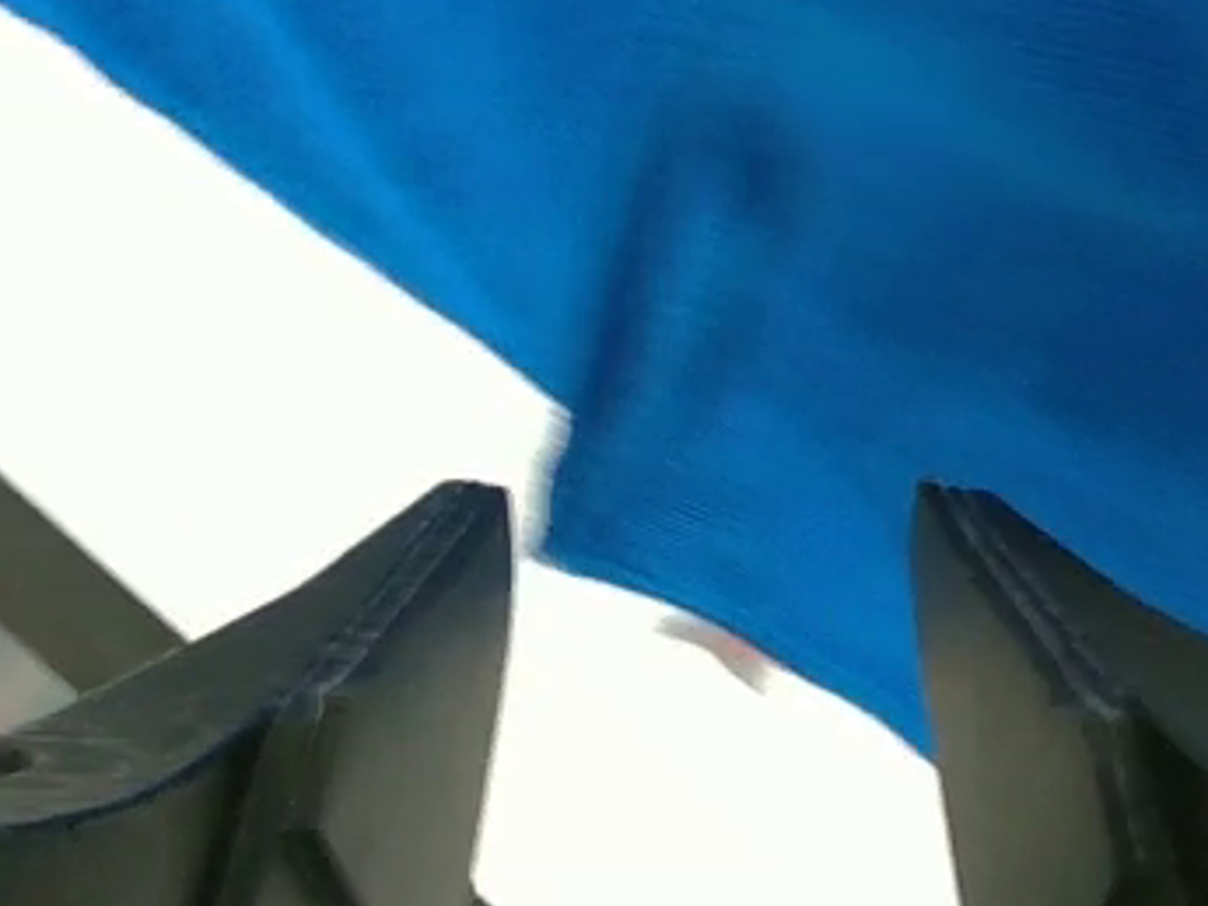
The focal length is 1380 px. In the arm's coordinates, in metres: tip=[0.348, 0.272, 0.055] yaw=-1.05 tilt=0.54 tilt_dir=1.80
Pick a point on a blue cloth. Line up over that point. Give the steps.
Blue cloth: pixel (898, 43)
Spot straight below the gripper: (859, 276)
Gap right in the picture ~ 0.003 m
Gap up in the picture ~ 0.036 m
Picture right, in the arm's axes = (cos(yaw), sin(yaw)) = (cos(-1.05), sin(-1.05)) = (0.498, -0.867)
Picture up, in the arm's axes = (-sin(yaw), cos(yaw)) = (0.867, 0.498)
Move = gap right * picture right + gap up * picture up = 0.003 * (0.498, -0.867) + 0.036 * (0.867, 0.498) = (0.033, 0.015) m
Target = tip + move = (0.348, 0.272) + (0.033, 0.015) = (0.381, 0.287) m
Distance to move = sqrt(0.033**2 + 0.015**2) = 0.036 m
Lined up already (within 0.02 m)? 0.036 >= 0.02, so no
